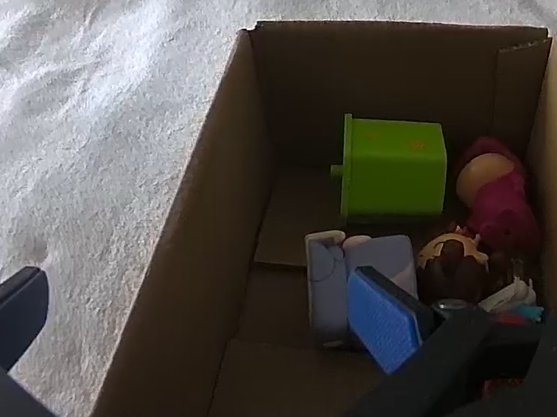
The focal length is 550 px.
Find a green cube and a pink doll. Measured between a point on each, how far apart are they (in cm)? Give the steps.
Green cube: at (395, 169), depth ≈ 21.5 cm
Pink doll: at (498, 195), depth ≈ 20.0 cm
Difference in the image plane ≈ 4.4 cm
Depth difference = 21.5 − 20.0 = 1.5 cm
Distance = √(difference in the image plane² + depth difference²) = √(4.4² + 1.5²) = 4.6 cm
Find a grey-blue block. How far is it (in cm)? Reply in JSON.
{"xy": [328, 287], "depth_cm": 19.1}
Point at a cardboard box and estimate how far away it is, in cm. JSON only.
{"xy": [207, 169], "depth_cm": 19.4}
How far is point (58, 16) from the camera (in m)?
0.589
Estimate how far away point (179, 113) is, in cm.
37.8
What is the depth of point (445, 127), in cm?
23.8
